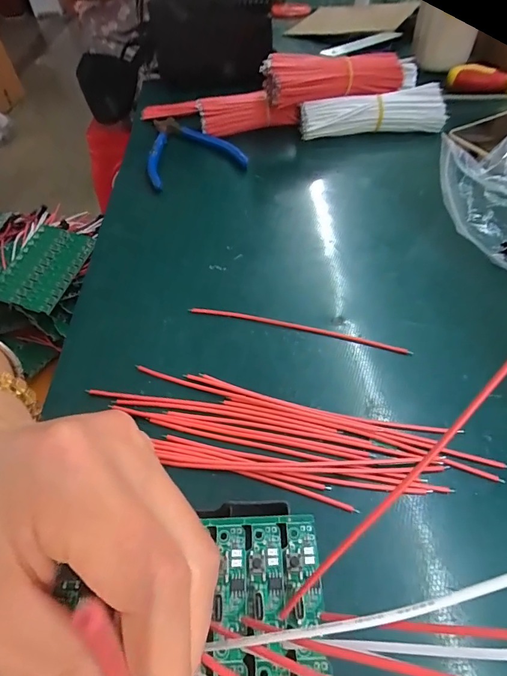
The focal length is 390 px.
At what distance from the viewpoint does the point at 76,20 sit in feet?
3.646

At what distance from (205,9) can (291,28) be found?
214mm

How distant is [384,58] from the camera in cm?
42.2

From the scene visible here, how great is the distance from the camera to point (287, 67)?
37.3cm

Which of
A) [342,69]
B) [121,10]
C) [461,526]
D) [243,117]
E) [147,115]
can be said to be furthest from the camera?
[121,10]

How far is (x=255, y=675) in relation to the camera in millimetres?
132

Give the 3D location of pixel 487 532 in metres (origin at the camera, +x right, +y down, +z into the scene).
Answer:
(0.106, 0.088, 0.179)

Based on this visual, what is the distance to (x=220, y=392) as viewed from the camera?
0.226 metres

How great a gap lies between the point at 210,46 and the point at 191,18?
0.151ft

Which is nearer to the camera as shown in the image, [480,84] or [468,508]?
[468,508]

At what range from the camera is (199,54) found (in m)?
0.555

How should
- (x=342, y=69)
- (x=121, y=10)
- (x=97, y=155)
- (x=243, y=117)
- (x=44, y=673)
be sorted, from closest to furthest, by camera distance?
(x=44, y=673) < (x=342, y=69) < (x=243, y=117) < (x=121, y=10) < (x=97, y=155)

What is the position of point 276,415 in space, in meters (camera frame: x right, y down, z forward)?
(0.013, 0.042, 0.217)

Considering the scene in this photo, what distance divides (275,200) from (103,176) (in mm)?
1180

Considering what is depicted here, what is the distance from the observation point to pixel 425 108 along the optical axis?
1.323 feet

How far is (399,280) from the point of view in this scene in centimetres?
28.8

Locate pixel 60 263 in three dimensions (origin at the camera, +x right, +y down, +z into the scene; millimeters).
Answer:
(-277, -107, 568)

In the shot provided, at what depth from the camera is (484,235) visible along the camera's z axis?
307mm

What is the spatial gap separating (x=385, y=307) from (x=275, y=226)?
124 millimetres

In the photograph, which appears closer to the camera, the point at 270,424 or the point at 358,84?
the point at 270,424

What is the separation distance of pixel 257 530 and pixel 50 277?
0.522 metres

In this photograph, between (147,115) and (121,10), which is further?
(121,10)

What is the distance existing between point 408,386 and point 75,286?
48.5 cm
